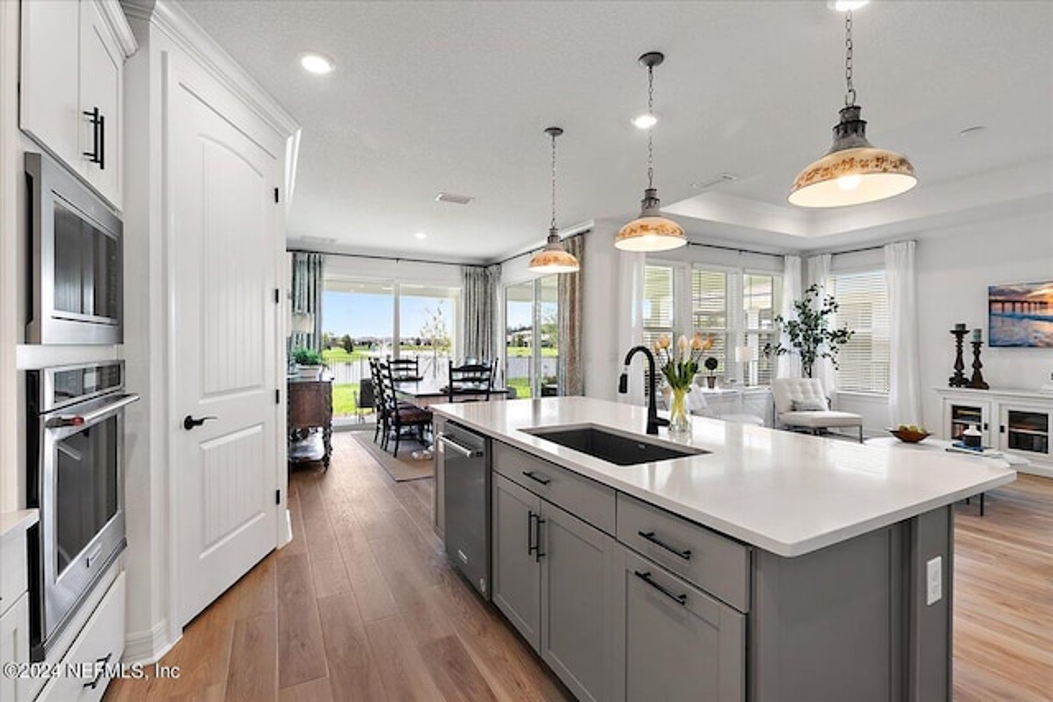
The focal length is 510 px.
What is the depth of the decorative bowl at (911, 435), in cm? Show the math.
Endpoints: (889, 431), (929, 434)
Physical size ≈ 35.2 cm
Size in pixels = √((929 − 889)² + (434 − 431)²) = 40 px
Depth = focal length × physical size / size in pixels = 510 × 35.2 / 40 = 448.8 cm
